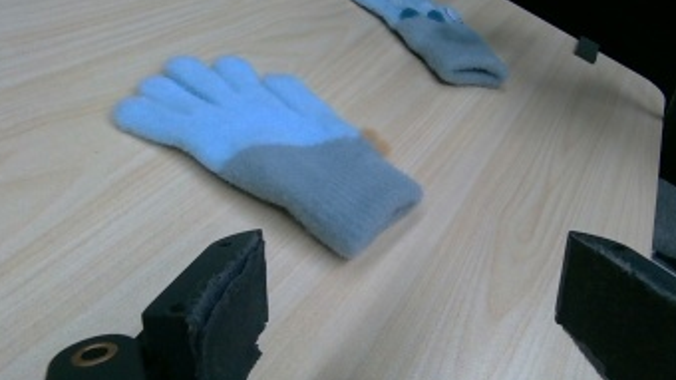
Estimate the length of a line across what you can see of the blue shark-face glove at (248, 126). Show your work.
True size ~ 13.1 cm
Edges: (161, 76), (402, 215)
Apparent size = sqrt((402 - 161)**2 + (215 - 76)**2) = 278 px
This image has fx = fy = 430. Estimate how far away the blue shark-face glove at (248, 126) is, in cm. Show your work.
Depth = focal length * true size / apparent size = 430 * 13.1 / 278 = 20.3 cm
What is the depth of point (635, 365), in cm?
7.7
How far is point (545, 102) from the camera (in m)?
0.315
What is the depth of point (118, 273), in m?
0.145
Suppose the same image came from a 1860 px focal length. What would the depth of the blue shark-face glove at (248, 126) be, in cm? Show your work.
Depth = focal length * true size / apparent size = 1860 * 13.1 / 278 = 87.6 cm
